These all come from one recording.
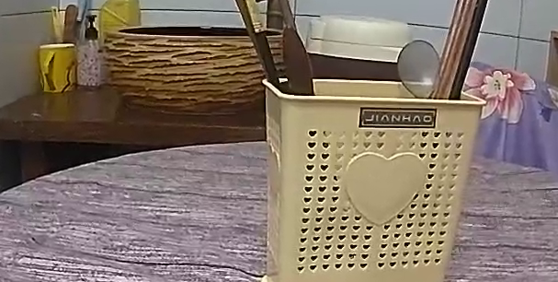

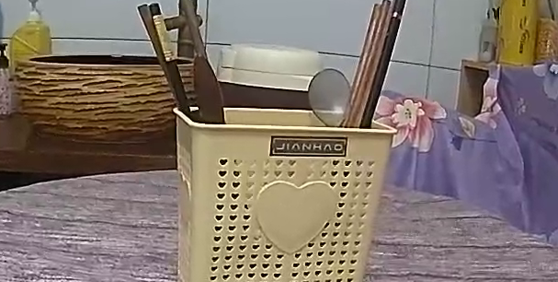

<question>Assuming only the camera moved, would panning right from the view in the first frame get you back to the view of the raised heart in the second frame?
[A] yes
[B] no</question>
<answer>[A]</answer>
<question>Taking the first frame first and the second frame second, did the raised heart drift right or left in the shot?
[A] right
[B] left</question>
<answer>[B]</answer>
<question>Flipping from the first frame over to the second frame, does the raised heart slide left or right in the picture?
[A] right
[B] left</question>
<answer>[B]</answer>
